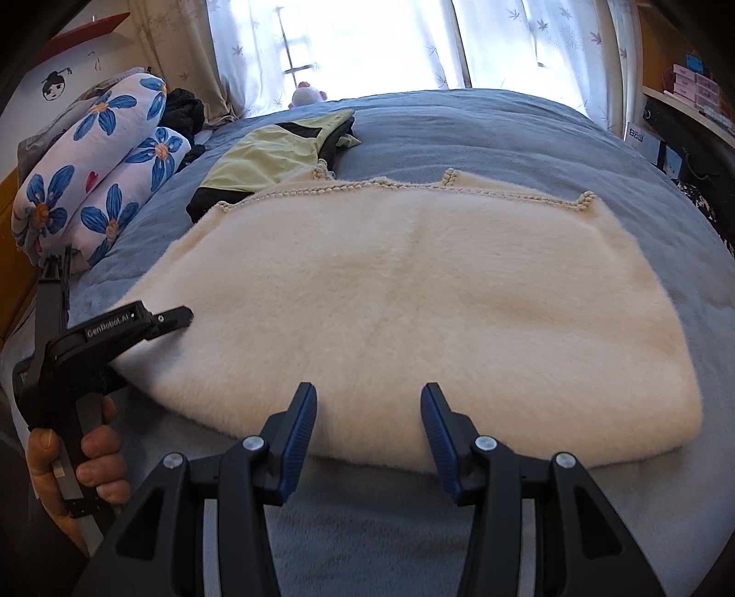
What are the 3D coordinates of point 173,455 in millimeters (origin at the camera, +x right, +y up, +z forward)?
(-60, -43, 63)

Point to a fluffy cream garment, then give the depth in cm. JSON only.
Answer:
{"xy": [413, 294], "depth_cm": 17.6}

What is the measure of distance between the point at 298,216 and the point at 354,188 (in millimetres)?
69

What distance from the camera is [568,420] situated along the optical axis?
110mm

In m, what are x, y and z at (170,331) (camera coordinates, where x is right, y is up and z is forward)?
(-0.158, -0.012, 0.184)

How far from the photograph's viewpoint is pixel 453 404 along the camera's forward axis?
0.419 feet

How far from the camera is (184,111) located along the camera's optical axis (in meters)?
0.71

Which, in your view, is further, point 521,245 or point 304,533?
point 521,245

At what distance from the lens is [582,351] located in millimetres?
135

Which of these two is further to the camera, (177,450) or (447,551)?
(177,450)

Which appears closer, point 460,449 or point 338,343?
point 460,449

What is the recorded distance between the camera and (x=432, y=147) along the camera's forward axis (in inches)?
16.41

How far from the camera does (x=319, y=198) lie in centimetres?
28.4

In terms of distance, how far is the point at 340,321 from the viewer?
170 mm

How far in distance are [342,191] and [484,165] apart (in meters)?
0.24

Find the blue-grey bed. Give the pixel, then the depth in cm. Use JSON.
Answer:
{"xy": [528, 133], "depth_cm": 44.1}

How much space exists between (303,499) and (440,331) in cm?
12.5

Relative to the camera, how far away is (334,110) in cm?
74.8

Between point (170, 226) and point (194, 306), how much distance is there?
360 millimetres
